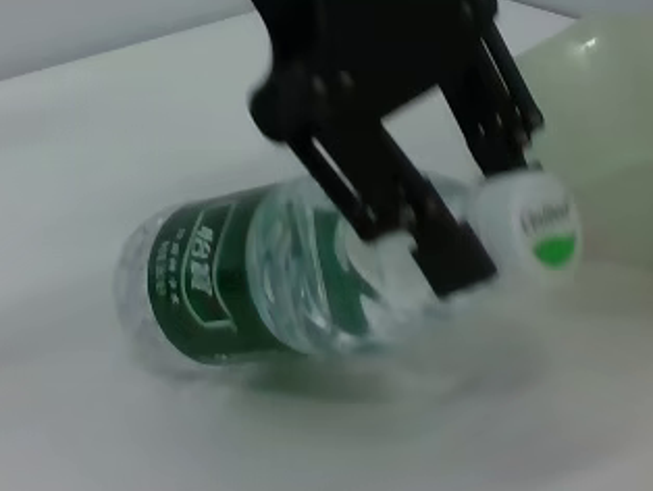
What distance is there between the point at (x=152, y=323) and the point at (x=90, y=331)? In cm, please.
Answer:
5.5 centimetres
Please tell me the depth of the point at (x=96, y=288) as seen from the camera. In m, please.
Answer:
0.548 metres
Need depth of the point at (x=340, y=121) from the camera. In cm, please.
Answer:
32.3 centimetres
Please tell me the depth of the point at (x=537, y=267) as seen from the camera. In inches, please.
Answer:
13.2 inches
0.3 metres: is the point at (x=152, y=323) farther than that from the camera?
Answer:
yes
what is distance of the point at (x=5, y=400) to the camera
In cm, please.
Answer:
47.3 centimetres
